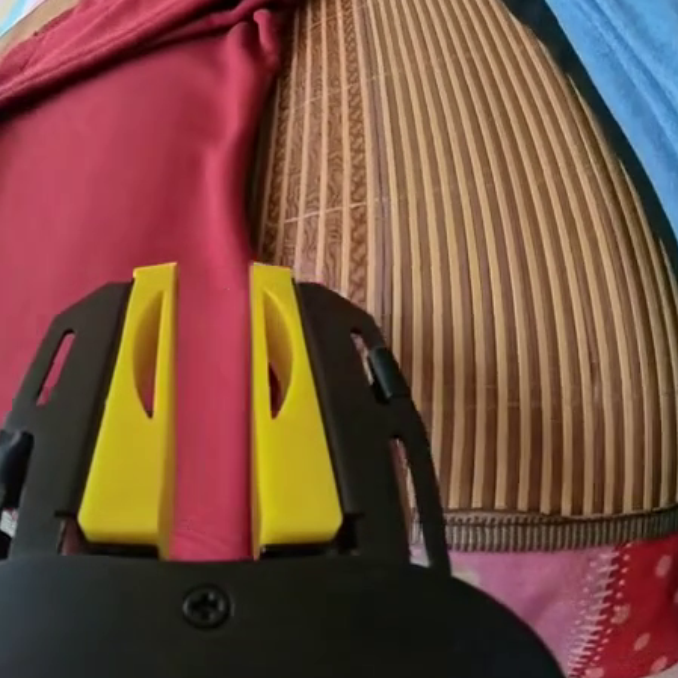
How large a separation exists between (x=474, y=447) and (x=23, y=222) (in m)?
0.426

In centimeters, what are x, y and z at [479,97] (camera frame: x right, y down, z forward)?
(9.7, -14.3, 23.7)

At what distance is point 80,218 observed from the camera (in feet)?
0.975

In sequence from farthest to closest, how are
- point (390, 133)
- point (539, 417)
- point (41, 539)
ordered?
point (390, 133) > point (539, 417) > point (41, 539)

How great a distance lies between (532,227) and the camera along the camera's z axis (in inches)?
8.15

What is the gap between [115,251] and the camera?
27.4 cm

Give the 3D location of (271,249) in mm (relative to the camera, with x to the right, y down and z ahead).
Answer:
(-41, -55, 258)

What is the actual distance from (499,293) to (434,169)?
82mm

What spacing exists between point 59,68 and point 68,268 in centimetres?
30.7

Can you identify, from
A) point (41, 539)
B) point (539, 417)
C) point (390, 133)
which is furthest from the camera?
point (390, 133)

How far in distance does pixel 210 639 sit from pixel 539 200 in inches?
9.05

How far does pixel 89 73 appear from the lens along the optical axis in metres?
0.370

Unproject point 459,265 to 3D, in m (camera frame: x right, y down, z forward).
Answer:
(0.062, -0.035, 0.213)

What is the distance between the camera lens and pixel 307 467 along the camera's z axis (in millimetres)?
74

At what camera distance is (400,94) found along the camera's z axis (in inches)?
10.05

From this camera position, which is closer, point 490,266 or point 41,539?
point 41,539

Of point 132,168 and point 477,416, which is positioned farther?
point 132,168

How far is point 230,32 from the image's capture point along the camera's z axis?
0.319m

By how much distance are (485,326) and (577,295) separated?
4.8cm

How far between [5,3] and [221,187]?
5.057ft

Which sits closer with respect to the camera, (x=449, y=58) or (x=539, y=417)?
(x=539, y=417)

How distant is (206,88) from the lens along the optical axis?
30.3cm

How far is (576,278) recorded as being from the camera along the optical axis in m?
0.194
